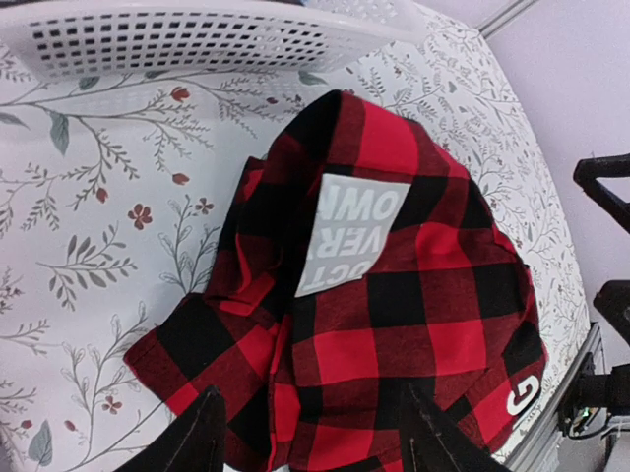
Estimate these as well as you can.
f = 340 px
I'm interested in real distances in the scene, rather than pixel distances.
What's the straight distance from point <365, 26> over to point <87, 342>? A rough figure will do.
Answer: 275 mm
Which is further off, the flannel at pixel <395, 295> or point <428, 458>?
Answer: the flannel at pixel <395, 295>
